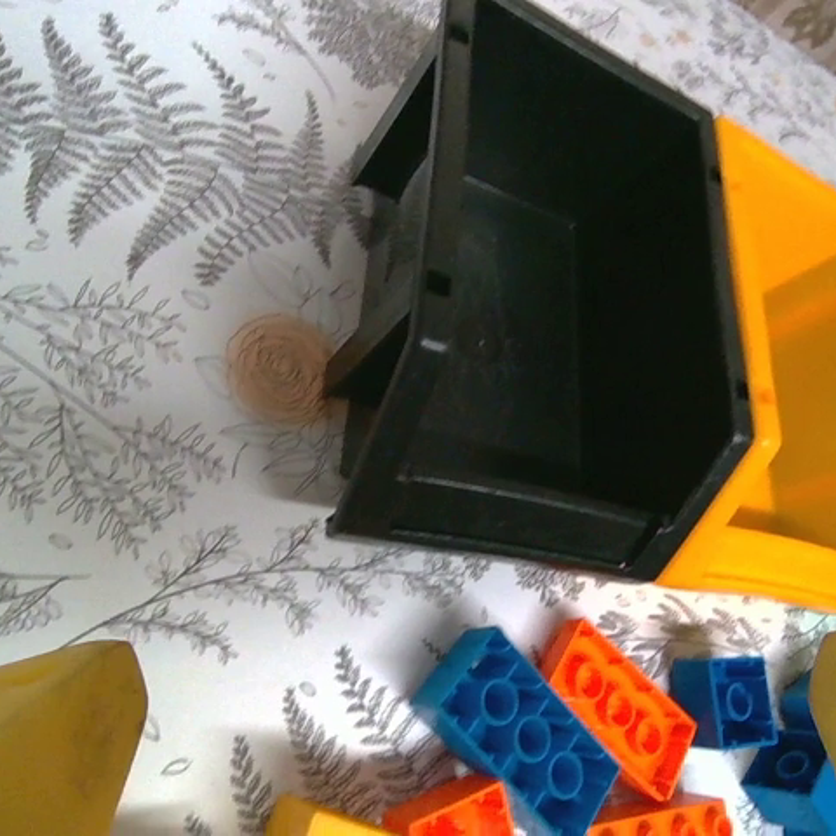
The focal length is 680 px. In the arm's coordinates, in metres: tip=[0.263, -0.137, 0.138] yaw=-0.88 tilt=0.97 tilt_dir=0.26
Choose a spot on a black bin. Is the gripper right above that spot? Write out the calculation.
Black bin: pixel (424, 296)
Spot straight below the gripper: (248, 687)
Gap right in the picture: about 0.013 m
Gap up in the picture: about 0.088 m
Picture right, in the arm's axes = (cos(yaw), sin(yaw)) = (cos(-0.88), sin(-0.88)) = (0.637, -0.771)
Picture up, in the arm's axes = (-sin(yaw), cos(yaw)) = (0.771, 0.637)
Move = gap right * picture right + gap up * picture up = 0.013 * (0.637, -0.771) + 0.088 * (0.771, 0.637) = (0.076, 0.046) m
Goal = tip + move = (0.263, -0.137) + (0.076, 0.046) = (0.339, -0.091) m
Length of the move = sqrt(0.076^2 + 0.046^2) = 0.089 m
Lined up (within 0.02 m)? 0.089 >= 0.02, so no
